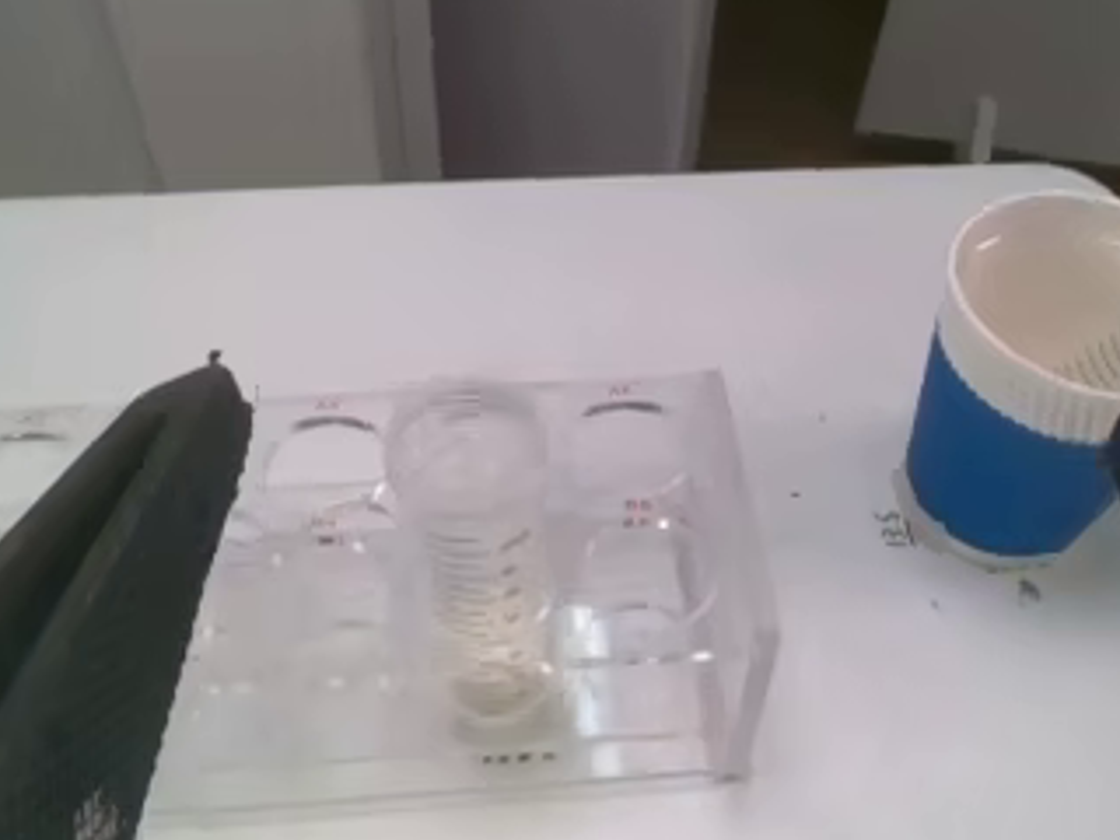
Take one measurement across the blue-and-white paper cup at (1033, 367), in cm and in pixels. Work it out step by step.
Real span ≈ 10.7 cm
Edges: (971, 559), (1091, 193)
Span in the image = √((1091 − 971)² + (559 − 193)²) = 385 px
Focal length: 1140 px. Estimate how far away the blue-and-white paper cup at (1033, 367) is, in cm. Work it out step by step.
Distance from the camera = focal length × real span ÷ span in the image = 1140 × 10.7 ÷ 385 = 31.7 cm
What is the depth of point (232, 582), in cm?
26.2
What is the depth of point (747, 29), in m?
1.787
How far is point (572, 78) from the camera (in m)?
1.112
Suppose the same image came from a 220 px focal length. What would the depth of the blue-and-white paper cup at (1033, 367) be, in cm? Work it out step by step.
Distance from the camera = focal length × real span ÷ span in the image = 220 × 10.7 ÷ 385 = 6.1 cm
